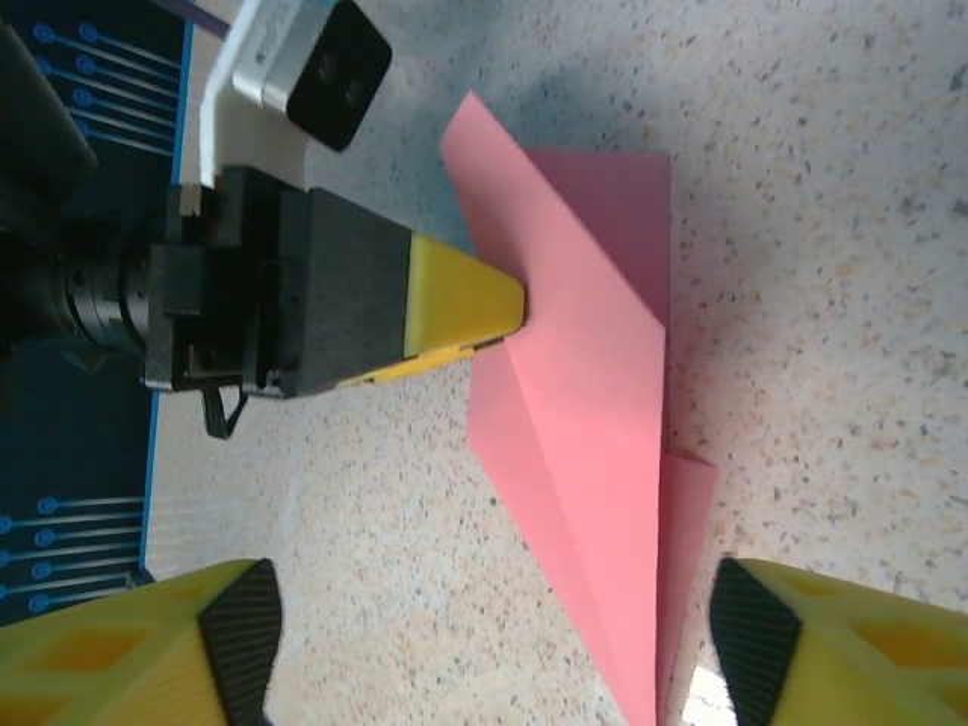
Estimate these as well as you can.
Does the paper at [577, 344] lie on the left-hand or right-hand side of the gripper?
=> Right
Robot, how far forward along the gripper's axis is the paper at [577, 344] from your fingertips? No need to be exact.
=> 0.09 metres
